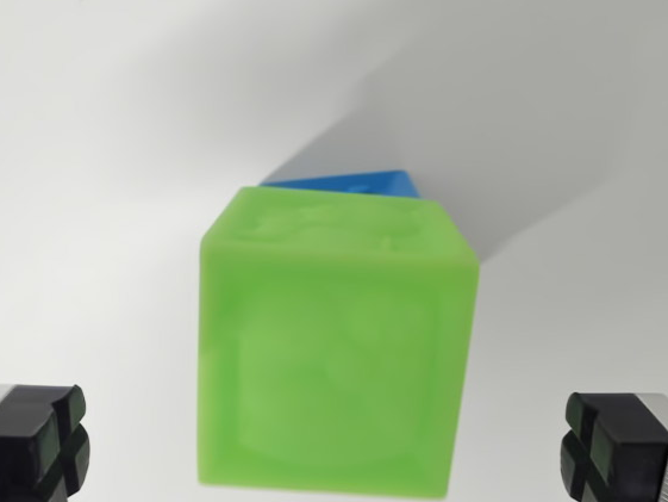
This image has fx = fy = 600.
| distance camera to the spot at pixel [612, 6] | 19.5 cm. |
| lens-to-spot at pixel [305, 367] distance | 12.3 cm. |
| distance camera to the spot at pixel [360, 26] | 19.7 cm. |
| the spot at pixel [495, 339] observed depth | 23.1 cm. |
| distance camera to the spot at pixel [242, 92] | 20.4 cm. |
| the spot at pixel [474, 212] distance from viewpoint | 21.6 cm. |
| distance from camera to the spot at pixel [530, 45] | 19.9 cm. |
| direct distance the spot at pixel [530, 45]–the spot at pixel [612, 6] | 2.8 cm. |
